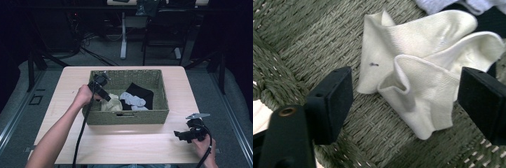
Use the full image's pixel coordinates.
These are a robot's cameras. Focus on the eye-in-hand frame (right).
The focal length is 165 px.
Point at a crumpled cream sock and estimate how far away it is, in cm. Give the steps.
Pixel: (423, 80)
Edge pixels: (386, 100), (451, 10)
Apparent size = sqrt((451 - 386)^2 + (100 - 10)^2) = 111 px
True size: about 8.7 cm
Distance = focal length * true size / apparent size = 165 * 8.7 / 111 = 12.9 cm
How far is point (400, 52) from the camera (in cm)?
13.5
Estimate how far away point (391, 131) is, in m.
0.182
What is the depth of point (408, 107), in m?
0.140
